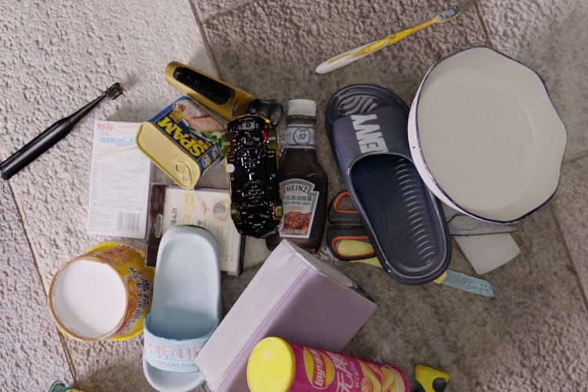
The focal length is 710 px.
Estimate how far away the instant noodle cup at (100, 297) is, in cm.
93.9
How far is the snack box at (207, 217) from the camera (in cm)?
93.8
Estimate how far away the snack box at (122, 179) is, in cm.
97.2
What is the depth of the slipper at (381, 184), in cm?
85.4
